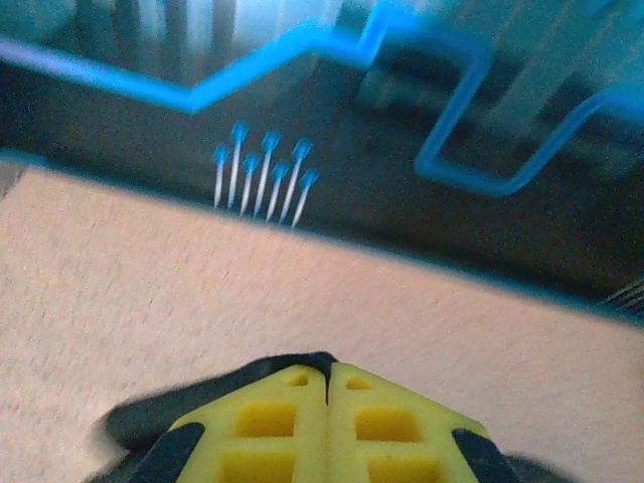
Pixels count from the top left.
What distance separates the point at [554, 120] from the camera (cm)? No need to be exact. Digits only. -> 39
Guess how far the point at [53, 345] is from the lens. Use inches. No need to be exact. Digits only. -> 15
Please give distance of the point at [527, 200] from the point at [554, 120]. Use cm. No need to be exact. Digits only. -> 11
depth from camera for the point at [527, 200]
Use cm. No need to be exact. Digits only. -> 47
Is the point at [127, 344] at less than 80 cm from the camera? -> yes
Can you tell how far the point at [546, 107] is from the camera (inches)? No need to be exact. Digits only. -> 15
